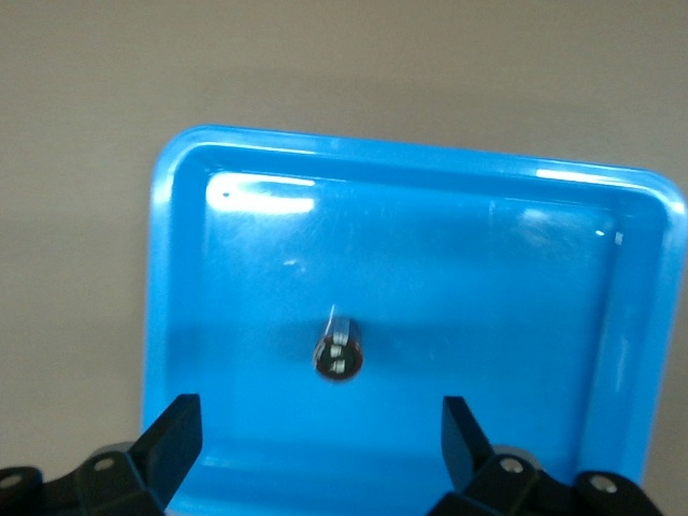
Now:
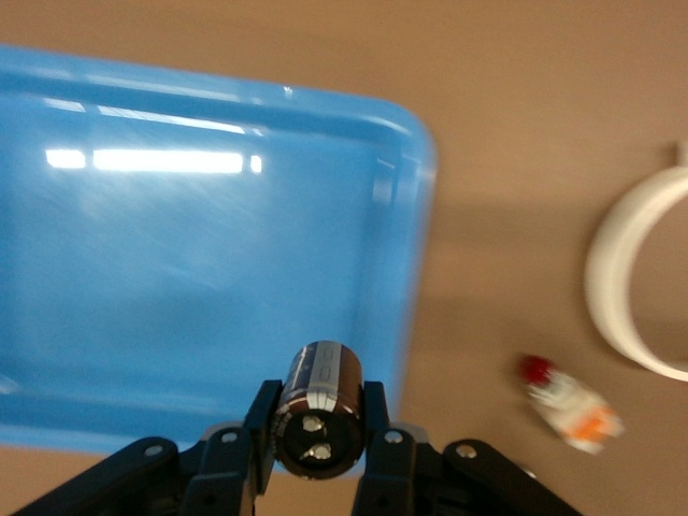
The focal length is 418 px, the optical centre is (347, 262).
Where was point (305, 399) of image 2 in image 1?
moved
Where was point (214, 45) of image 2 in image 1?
[449, 117]
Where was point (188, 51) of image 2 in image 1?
[423, 123]
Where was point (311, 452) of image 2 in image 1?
moved
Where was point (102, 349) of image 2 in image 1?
[318, 422]
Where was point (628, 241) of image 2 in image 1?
out of view
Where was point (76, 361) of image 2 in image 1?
[291, 434]
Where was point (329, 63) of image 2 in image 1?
[563, 131]
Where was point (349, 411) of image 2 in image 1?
moved
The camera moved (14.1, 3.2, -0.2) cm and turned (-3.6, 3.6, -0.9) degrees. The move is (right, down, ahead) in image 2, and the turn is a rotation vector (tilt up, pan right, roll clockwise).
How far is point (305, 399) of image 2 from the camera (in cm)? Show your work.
Match in image 1: it moved, so can't triangulate
Depth by eye ≈ 12.6 cm
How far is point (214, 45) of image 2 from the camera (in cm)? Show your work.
Match in image 1: (449, 117)
Lens distortion: small
Corrected for the turn = (449, 117) rotated by (3.6, -3.6, 0.9) degrees = (426, 91)
Disparity in x = 426 - 214 = 212 px
Pixels from centre = 426 - 347 = 79 px
Depth = (focal length * move right - pixels from centre * move ahead) / disparity = (418 * 14.1 - 79 * (-0.2)) / 212 = (5893.8 - (-15.8)) / 212 = 5909.6 / 212 = 27.9 cm
